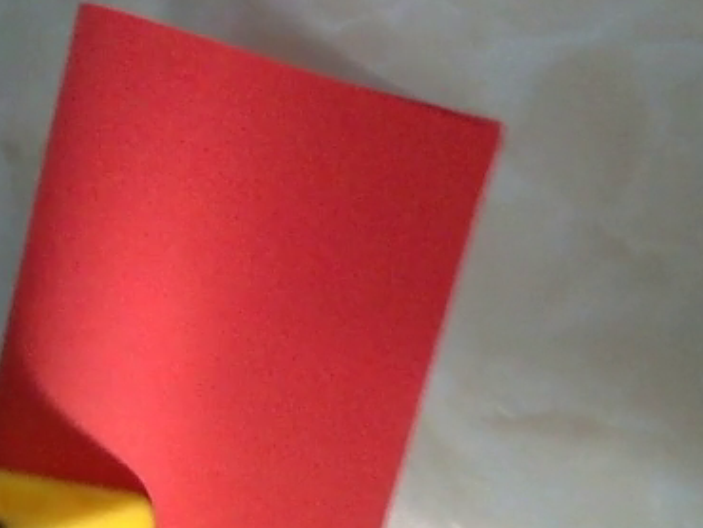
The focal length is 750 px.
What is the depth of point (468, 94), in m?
0.134
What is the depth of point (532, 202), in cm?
12.9
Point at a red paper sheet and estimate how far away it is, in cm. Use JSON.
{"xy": [253, 221], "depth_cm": 14.5}
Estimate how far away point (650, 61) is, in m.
0.117
